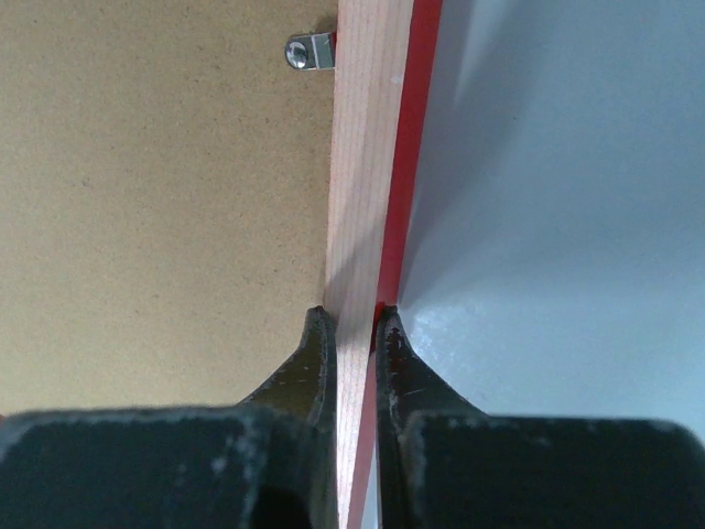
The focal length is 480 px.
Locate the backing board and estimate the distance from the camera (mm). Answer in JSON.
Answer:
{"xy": [111, 198], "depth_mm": 179}

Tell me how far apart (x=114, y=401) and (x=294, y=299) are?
0.558 ft

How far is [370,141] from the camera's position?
4.29 inches

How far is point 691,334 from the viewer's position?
117mm

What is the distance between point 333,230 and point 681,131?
81 mm

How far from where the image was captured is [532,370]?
0.143m

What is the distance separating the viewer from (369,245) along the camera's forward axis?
0.121 meters

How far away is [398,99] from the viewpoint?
10.4 centimetres

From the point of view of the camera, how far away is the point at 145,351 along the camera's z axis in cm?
22.4

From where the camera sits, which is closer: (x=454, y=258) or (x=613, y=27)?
(x=613, y=27)

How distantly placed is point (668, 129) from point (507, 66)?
3.7cm

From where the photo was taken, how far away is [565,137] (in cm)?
10.8

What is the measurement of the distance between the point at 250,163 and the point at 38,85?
0.294ft

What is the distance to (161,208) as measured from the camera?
17.0 centimetres

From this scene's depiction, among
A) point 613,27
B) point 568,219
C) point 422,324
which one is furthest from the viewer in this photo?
point 422,324

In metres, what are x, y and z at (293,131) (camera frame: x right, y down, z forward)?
(-0.016, -0.037, 0.131)

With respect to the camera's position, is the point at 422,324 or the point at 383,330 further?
the point at 422,324

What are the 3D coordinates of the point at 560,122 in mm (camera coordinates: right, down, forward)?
(47, -32, 107)
